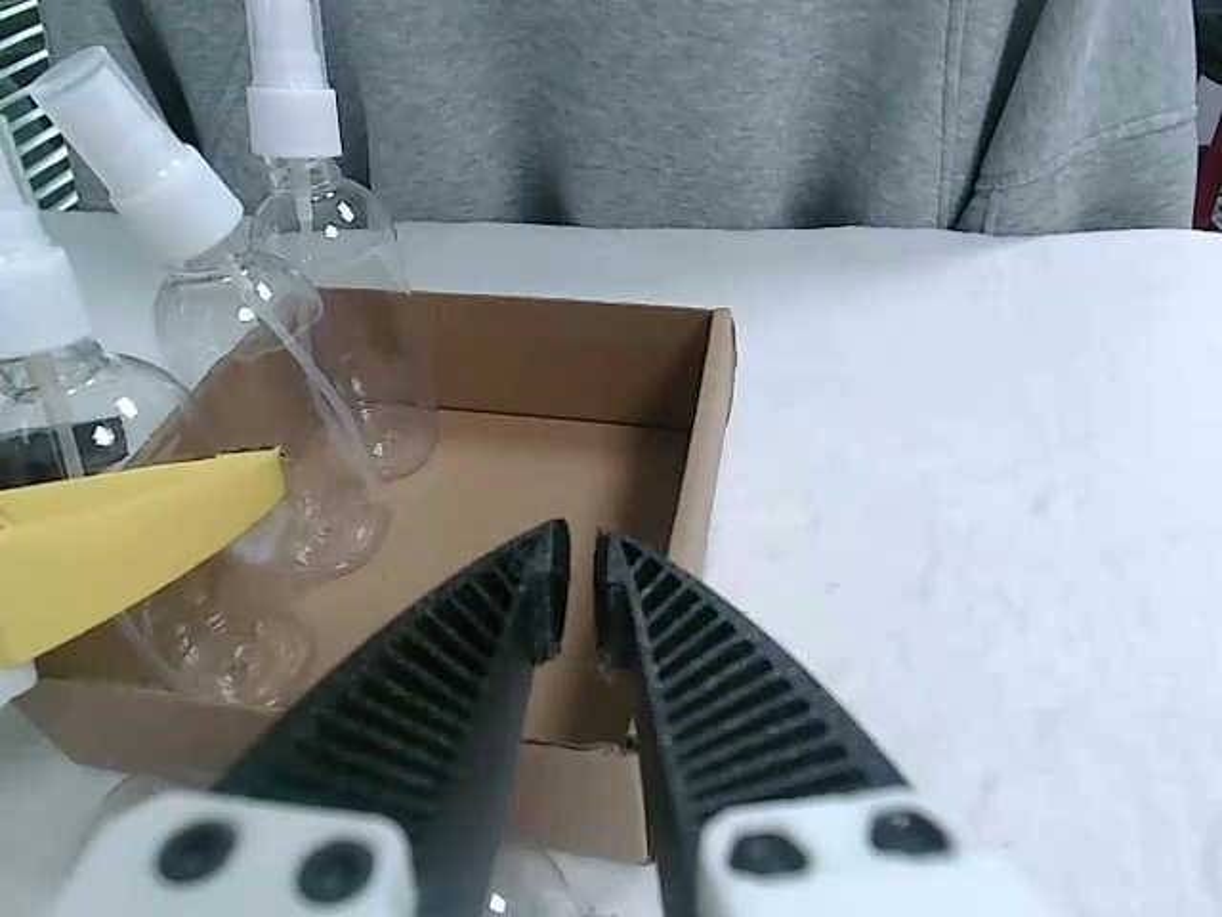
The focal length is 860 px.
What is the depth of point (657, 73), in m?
0.433
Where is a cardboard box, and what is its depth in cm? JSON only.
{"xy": [583, 409], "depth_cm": 34.6}
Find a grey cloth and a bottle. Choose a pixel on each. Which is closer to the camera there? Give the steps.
Grey cloth: at (986, 115), depth ~ 44.2 cm
Bottle: at (231, 306), depth ~ 22.8 cm
Comparison: 22.8 < 44.2
Closer: bottle
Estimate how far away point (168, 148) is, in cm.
20.6
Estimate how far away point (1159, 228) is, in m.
0.478
